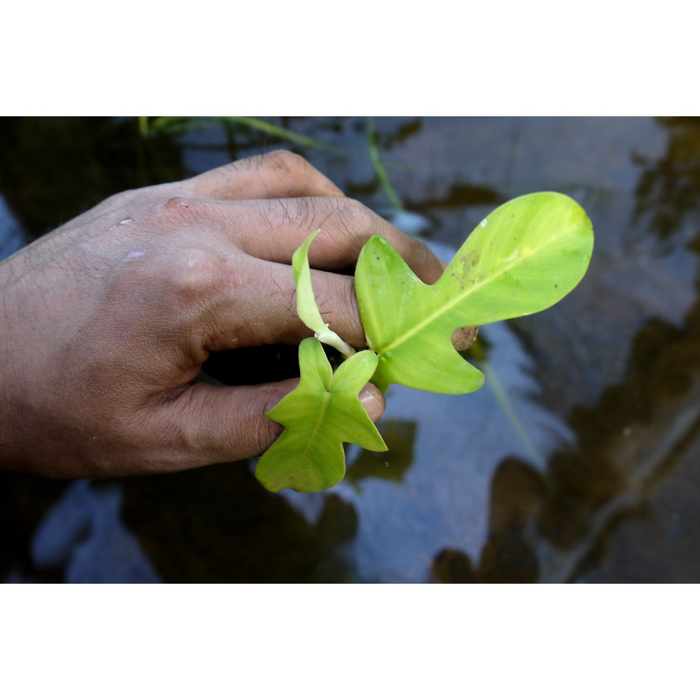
**The plant cutting closer than 42 centimetres to the lens?
(A) No (B) Yes**
(B) Yes

**Say the depth of the point at <547, 282>.
(A) 50 centimetres (B) 25 centimetres**
(B) 25 centimetres

**depth from camera for the point at <0, 333>
(A) 10 centimetres (B) 6 centimetres (C) 17 centimetres (D) 30 centimetres**
(D) 30 centimetres

**how far away is the point at <122, 299> from the camera in this shot
(A) 53 centimetres (B) 28 centimetres**
(B) 28 centimetres

**Please estimate how far the plant cutting seen at <418, 329> lies from the point at <0, 333>.
(A) 15 centimetres (B) 9 centimetres**
(A) 15 centimetres

